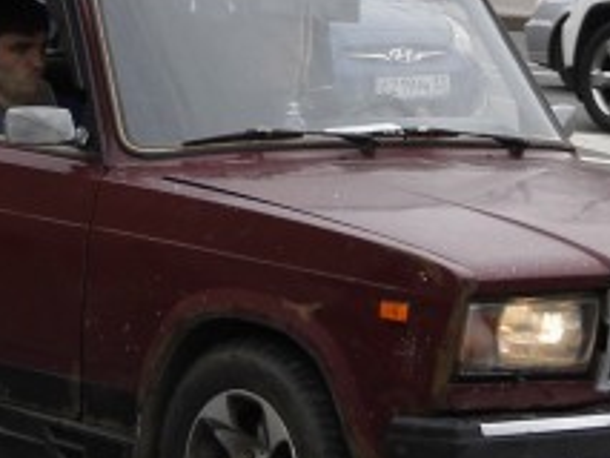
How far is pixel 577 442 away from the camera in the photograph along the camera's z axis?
6.29 meters

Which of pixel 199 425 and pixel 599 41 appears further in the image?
pixel 599 41

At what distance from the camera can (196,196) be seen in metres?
6.76

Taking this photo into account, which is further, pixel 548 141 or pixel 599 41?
pixel 599 41

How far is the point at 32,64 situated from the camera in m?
7.46

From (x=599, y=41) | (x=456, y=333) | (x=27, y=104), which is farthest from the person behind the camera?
(x=599, y=41)

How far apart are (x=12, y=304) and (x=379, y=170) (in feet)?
2.91

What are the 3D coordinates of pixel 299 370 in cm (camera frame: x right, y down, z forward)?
(-1, 29, 649)

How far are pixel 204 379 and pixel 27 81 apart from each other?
3.70ft

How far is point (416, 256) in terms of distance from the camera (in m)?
6.26

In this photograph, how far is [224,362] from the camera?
21.7 ft

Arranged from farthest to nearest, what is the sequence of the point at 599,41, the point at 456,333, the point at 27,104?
1. the point at 599,41
2. the point at 27,104
3. the point at 456,333

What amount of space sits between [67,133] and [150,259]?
1.53ft

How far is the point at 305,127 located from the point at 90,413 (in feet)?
2.84

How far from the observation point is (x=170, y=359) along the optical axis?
675 centimetres

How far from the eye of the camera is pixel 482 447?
6.19 m

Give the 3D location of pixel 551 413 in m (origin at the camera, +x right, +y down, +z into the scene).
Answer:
(0.50, 0.38, 6.36)

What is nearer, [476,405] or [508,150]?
[476,405]

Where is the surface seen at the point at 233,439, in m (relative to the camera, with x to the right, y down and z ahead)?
(-0.15, 0.45, 6.62)

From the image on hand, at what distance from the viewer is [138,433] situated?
6.83 meters

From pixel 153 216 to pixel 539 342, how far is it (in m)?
0.97

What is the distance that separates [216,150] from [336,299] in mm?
862

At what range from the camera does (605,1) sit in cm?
2229
